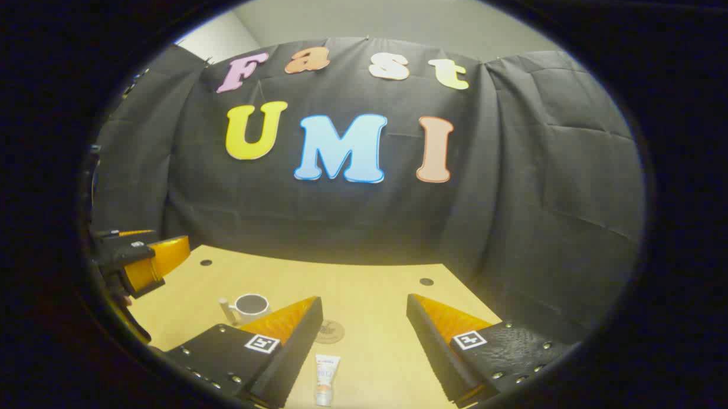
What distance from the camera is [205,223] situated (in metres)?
0.727

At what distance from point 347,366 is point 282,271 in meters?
0.435

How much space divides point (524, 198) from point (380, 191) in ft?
2.027

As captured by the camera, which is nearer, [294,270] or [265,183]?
[294,270]

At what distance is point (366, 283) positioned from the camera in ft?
1.876

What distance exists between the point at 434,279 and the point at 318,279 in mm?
399

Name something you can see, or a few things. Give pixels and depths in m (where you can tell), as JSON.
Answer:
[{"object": "desktop", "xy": [376, 277], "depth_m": 0.614}, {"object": "white toothpaste tube", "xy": [327, 378]}, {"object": "cup", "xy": [250, 307], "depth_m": 0.278}, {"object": "round brown coaster", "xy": [330, 332], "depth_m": 0.334}]

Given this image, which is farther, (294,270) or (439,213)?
(439,213)

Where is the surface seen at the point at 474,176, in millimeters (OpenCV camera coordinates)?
(467, -147, 729)

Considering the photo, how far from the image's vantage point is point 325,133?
711 mm

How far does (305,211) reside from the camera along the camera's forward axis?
2.475 ft

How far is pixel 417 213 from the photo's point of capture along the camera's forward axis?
0.751m

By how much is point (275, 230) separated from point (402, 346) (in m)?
0.692

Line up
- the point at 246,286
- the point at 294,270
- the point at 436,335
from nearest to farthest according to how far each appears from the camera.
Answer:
the point at 436,335 < the point at 246,286 < the point at 294,270

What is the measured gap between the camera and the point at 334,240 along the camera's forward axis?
2.502 ft

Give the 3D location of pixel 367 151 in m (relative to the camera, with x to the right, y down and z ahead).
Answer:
(0.016, -0.233, 0.720)

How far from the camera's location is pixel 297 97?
2.243ft

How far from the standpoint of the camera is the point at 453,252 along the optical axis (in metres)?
0.774
